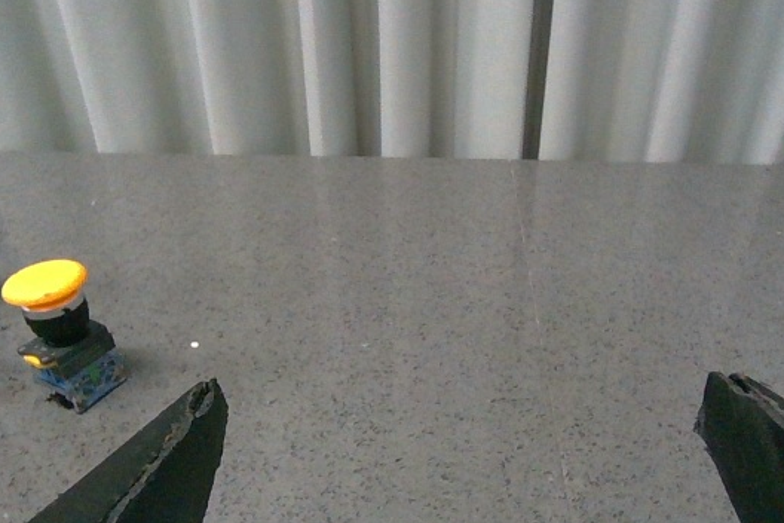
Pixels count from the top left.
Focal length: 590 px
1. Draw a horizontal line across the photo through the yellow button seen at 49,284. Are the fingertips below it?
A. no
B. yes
B
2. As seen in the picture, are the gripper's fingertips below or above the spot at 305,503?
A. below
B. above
B
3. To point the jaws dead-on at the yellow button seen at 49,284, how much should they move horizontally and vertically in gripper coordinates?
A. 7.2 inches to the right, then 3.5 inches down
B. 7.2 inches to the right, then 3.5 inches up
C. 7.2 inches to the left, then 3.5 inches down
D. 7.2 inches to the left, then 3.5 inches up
C
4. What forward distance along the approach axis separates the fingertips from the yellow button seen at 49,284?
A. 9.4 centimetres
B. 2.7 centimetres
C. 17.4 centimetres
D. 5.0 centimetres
C
